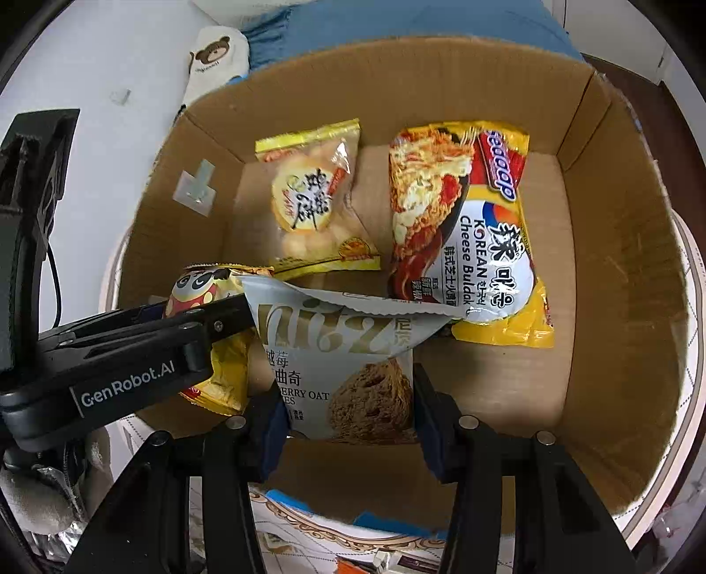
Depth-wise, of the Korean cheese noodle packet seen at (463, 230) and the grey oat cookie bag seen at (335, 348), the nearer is the grey oat cookie bag.
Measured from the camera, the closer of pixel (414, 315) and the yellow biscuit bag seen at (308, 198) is pixel (414, 315).
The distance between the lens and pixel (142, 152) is 71 centimetres.
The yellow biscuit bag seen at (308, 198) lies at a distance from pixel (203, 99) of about 14 centimetres.
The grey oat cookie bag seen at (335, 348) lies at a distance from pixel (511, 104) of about 20 centimetres.
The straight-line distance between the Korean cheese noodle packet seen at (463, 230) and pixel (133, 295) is 24 centimetres.
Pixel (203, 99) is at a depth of 16 centimetres.
